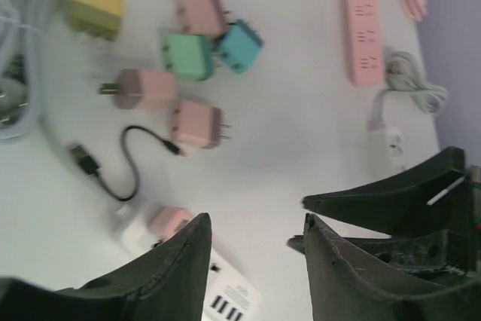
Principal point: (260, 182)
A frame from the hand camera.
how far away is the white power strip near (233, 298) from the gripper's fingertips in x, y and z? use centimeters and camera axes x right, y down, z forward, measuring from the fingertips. [-2.5, 9.7, 17.1]
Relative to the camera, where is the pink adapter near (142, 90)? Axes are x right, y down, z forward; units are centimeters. [-10.0, -7.8, 27.4]
